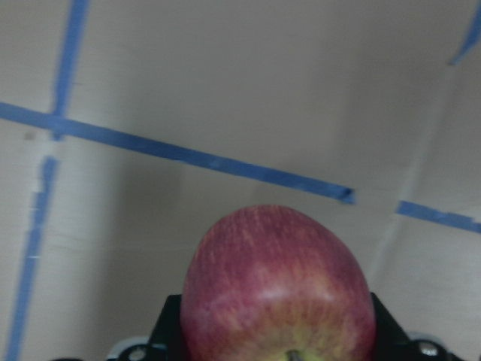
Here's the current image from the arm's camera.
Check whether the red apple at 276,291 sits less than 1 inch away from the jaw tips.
nope
